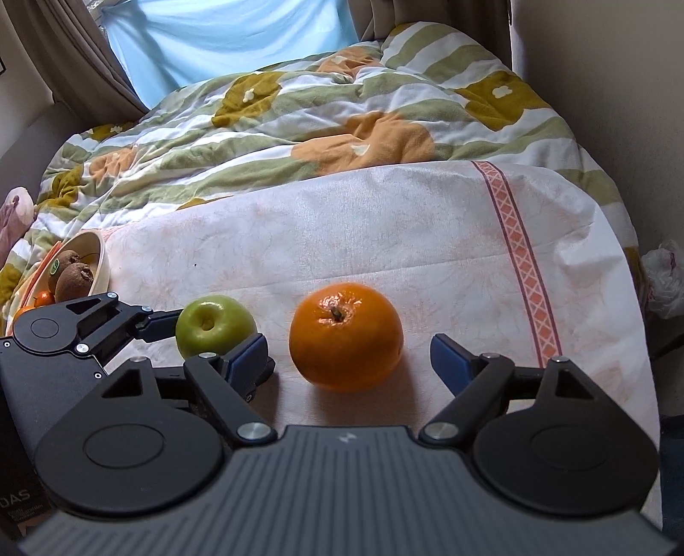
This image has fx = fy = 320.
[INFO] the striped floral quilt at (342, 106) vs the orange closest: orange
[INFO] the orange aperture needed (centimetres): 6
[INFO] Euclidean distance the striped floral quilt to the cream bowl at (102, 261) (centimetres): 60
